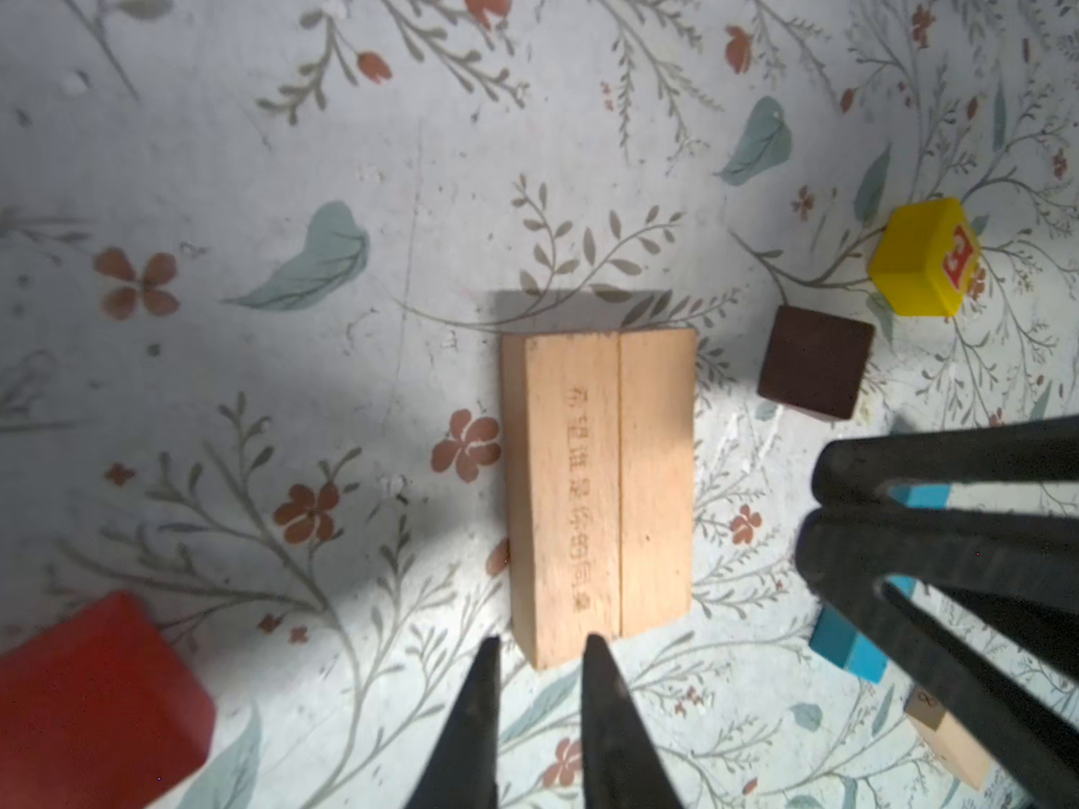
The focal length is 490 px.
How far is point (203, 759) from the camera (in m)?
0.085
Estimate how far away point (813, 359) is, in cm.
15.7
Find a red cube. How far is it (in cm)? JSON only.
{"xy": [72, 728], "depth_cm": 7.6}
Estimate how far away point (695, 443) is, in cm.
15.2
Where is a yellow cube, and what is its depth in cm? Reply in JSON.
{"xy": [925, 259], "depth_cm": 16.6}
